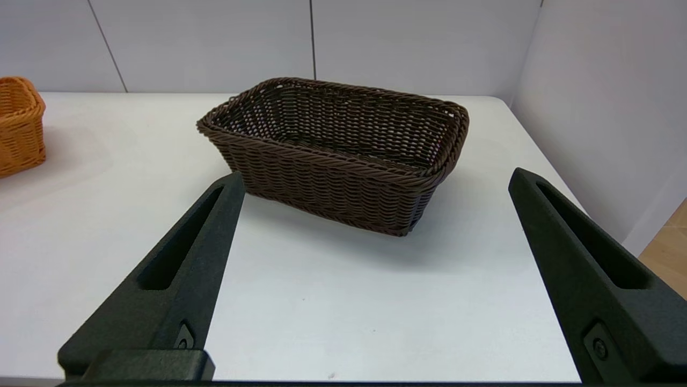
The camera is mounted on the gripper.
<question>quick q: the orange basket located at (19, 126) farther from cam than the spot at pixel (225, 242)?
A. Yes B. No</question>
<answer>A. Yes</answer>
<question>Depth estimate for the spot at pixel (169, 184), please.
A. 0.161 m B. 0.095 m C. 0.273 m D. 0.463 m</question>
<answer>D. 0.463 m</answer>
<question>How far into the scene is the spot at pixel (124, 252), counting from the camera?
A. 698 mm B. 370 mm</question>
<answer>B. 370 mm</answer>
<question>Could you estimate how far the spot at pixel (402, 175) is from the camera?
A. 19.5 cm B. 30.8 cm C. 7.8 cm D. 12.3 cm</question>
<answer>B. 30.8 cm</answer>
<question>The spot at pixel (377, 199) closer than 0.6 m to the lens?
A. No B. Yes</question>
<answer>B. Yes</answer>
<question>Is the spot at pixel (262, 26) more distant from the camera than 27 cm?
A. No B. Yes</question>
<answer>B. Yes</answer>
